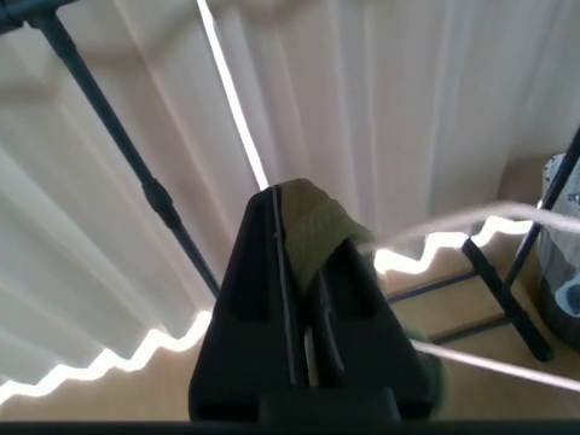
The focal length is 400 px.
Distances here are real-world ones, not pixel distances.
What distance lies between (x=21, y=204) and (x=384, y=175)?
806 millimetres

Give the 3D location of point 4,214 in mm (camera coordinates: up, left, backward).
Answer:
(6, 590, -773)

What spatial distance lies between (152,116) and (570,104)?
0.958 meters

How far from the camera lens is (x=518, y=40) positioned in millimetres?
809

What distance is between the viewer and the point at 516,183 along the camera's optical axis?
3.872ft

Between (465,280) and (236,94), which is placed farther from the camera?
(465,280)

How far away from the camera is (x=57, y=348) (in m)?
1.176

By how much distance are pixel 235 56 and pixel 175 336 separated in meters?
0.975

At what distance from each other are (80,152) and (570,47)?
1.001m

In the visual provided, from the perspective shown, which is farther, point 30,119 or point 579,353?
point 579,353

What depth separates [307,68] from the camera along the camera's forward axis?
2.338ft

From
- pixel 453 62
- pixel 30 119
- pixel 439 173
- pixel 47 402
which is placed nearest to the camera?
pixel 30 119

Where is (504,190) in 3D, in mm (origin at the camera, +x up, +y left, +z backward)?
(78, -609, -1191)

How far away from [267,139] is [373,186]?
349 millimetres

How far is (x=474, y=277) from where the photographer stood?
1.289 meters

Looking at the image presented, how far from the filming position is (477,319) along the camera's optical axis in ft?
3.992

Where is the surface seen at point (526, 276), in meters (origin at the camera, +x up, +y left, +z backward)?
(-0.173, -0.692, -1.231)

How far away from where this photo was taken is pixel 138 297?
1076 millimetres

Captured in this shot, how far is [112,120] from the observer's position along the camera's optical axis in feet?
1.567

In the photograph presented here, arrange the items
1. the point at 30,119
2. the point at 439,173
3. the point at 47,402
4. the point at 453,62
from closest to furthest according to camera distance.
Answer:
the point at 30,119, the point at 453,62, the point at 439,173, the point at 47,402

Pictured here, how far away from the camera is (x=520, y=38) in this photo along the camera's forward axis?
0.804m

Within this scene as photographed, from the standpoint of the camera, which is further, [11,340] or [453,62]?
[11,340]

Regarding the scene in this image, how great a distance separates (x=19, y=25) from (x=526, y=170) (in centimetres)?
119.7
